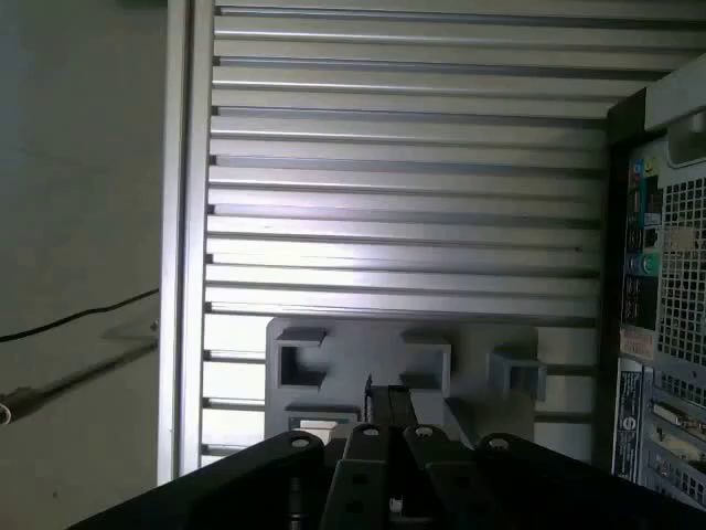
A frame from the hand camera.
pixel <637, 373> depth estimate ... 33.2 cm.
pixel <40, 494> depth estimate ... 123.5 cm.
pixel <299, 157> depth estimate ... 35.2 cm.
pixel <507, 59> depth estimate ... 34.5 cm.
